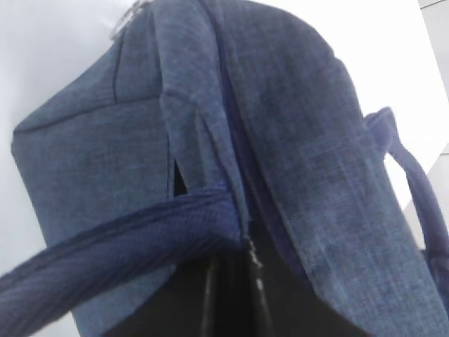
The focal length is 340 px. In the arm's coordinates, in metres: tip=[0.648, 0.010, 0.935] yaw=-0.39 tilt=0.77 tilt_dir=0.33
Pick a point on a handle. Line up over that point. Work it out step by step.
Handle: at (106, 260)
Where the gripper would land: (90, 218)
Gap right in the image ≈ -0.045 m (measured parallel to the ground, though from here the point appears right of the landing spot)
Gap up in the image ≈ 0.002 m
Image right, in the arm's axes = (cos(yaw), sin(yaw)) = (cos(-0.39), sin(-0.39)) = (0.925, -0.380)
Image up, in the arm's axes = (-sin(yaw), cos(yaw)) = (0.380, 0.925)
Move = gap right × image right + gap up × image up = -0.045 × (0.925, -0.380) + 0.002 × (0.380, 0.925) = (-0.041, 0.019) m
Goal = tip + move = (0.648, 0.010) + (-0.041, 0.019) = (0.607, 0.029) m
Length of the move = √((-0.041)² + 0.019²) = 0.045 m
Lined up to begin with (within 0.02 m)? 0.045 ≥ 0.02, so no
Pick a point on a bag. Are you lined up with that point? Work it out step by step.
Bag: at (295, 126)
Where the gripper would land: (90, 218)
Gap right in the image ≈ 0.017 m
Gap up in the image ≈ 0.043 m
Image right, in the arm's axes = (cos(yaw), sin(yaw)) = (cos(-0.39), sin(-0.39)) = (0.925, -0.380)
Image up, in the arm's axes = (-sin(yaw), cos(yaw)) = (0.380, 0.925)
Move = gap right × image right + gap up × image up = 0.017 × (0.925, -0.380) + 0.043 × (0.380, 0.925) = (0.032, 0.033) m
Goal = tip + move = (0.648, 0.010) + (0.032, 0.033) = (0.680, 0.043) m
Length of the move = √(0.032² + 0.033²) = 0.046 m
Lined up (within 0.02 m)? 0.046 ≥ 0.02, so no
